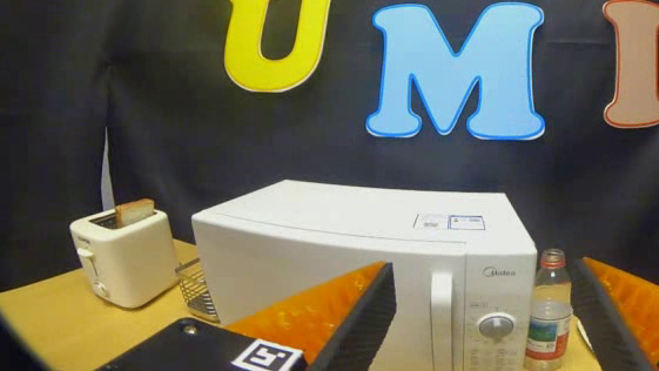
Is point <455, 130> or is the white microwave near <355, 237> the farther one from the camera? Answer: Point <455, 130>
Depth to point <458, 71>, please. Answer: 64.7 centimetres
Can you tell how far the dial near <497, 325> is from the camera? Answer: 34.5 centimetres
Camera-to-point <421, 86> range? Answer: 68.2 centimetres
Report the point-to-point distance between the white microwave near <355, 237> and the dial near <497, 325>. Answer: 17.5 centimetres
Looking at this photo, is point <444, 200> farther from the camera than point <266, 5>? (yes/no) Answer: No
